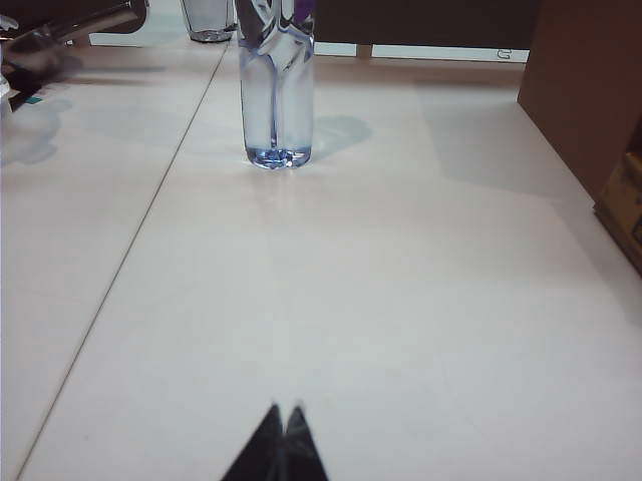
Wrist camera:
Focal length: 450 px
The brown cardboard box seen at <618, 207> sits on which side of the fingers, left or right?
The lateral correction needed for the brown cardboard box seen at <618, 207> is to the right.
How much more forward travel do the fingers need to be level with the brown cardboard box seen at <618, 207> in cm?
The fingertips would draw level with the brown cardboard box seen at <618, 207> after a forward move of 25.2 cm.
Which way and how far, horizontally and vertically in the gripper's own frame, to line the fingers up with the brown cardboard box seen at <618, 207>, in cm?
In the gripper frame, pointing the fingers straight at the brown cardboard box seen at <618, 207> calls for a shift of 22.5 cm to the right and 6.6 cm down.
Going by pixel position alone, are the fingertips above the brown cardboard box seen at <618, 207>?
No.
